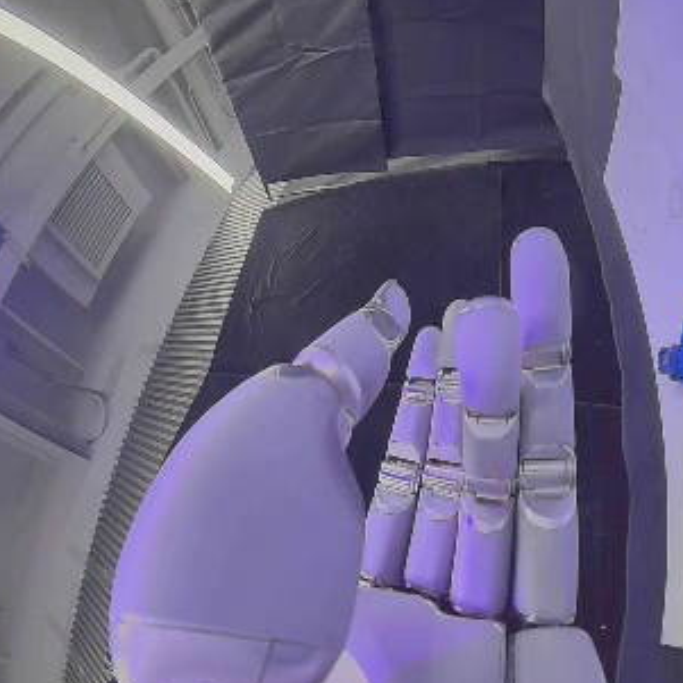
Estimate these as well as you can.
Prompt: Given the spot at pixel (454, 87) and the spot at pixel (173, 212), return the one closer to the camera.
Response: the spot at pixel (454, 87)

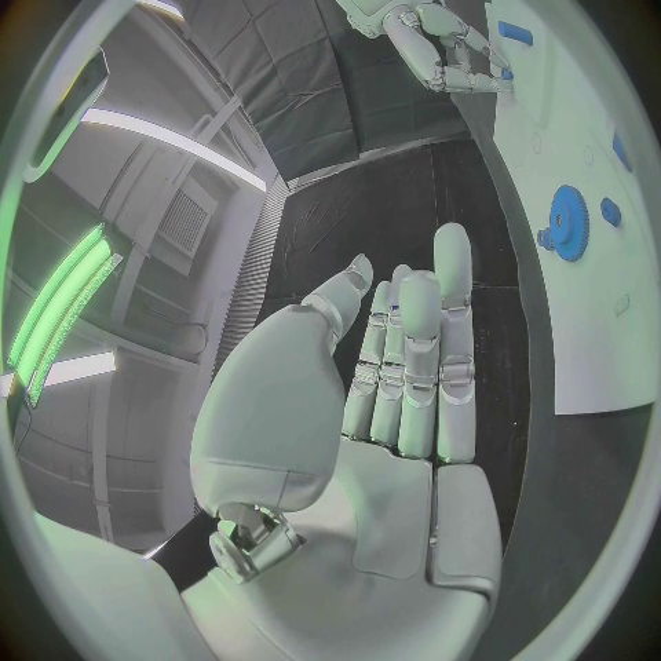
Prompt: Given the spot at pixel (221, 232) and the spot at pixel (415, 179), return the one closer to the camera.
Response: the spot at pixel (415, 179)

